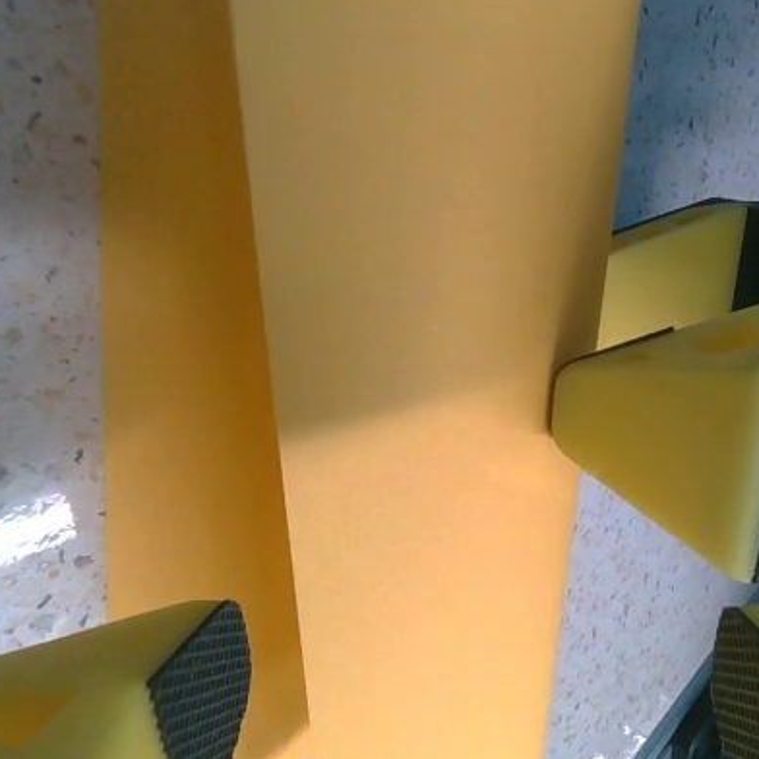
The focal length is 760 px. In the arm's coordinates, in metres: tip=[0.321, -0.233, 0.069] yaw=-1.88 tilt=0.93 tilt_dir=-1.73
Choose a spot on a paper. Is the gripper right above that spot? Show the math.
Paper: at (413, 287)
Going straight down, the gripper lands at: (331, 561)
Offset right in the image ≈ 0.015 m
Offset up in the image ≈ 0.038 m
Image right, in the arm's axes = (cos(yaw), sin(yaw)) = (cos(-1.88), sin(-1.88)) = (-0.304, -0.953)
Image up, in the arm's axes = (-sin(yaw), cos(yaw)) = (0.953, -0.304)
Move = offset right · image right + offset up · image up = 0.015 · (-0.304, -0.953) + 0.038 · (0.953, -0.304) = (0.032, -0.026) m
Target = tip + move = (0.321, -0.233) + (0.032, -0.026) = (0.353, -0.259) m
Length of the move = √(0.032² + (-0.026)²) = 0.041 m
Lined up (within 0.02 m)? 0.041 ≥ 0.02, so no
